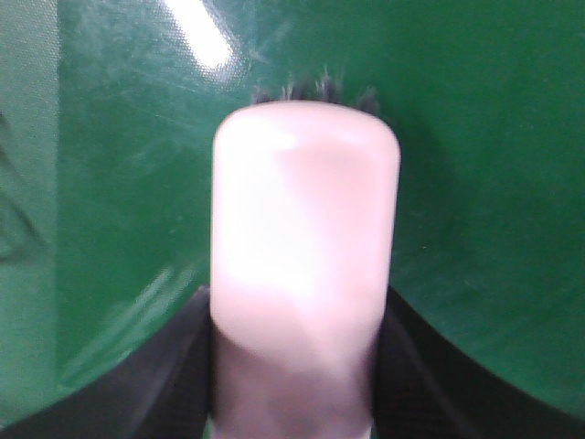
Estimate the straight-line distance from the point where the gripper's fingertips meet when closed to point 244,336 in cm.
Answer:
1.9

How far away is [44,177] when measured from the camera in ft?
0.661

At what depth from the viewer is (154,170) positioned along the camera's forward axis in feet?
0.642

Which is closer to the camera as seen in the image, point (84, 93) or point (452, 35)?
point (452, 35)

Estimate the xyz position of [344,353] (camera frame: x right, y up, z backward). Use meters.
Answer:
(0.012, -0.035, -0.105)

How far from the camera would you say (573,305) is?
197mm

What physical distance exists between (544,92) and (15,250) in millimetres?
238

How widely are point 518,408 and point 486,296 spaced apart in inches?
5.65

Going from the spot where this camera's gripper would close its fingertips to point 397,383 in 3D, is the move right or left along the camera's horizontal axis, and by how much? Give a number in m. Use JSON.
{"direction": "right", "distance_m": 0.023}

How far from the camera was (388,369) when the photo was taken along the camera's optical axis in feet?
0.342

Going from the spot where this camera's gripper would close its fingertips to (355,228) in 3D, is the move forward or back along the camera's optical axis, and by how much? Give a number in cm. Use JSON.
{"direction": "back", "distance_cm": 1.9}

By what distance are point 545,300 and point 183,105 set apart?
0.576ft

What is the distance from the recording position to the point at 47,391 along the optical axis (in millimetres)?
245

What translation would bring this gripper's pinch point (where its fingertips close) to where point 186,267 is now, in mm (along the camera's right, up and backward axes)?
(-49, 1, -90)

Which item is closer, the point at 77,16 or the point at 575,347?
the point at 77,16

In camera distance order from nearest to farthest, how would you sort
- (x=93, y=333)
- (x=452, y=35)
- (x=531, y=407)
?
(x=531, y=407), (x=452, y=35), (x=93, y=333)

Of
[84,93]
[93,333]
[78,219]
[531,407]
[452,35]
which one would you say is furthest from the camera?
[93,333]

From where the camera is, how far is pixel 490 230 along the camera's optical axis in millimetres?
188

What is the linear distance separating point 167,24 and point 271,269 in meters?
0.118

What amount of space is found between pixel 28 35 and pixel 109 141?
0.165ft

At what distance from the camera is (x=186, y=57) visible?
17.6 centimetres

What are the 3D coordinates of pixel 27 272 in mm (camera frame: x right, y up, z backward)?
(-127, -32, -220)

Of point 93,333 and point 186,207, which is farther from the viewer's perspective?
point 93,333

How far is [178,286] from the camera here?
215mm

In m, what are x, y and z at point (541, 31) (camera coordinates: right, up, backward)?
(0.089, 0.062, -0.161)

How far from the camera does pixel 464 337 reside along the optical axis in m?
0.209

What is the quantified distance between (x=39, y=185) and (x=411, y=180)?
0.534 ft
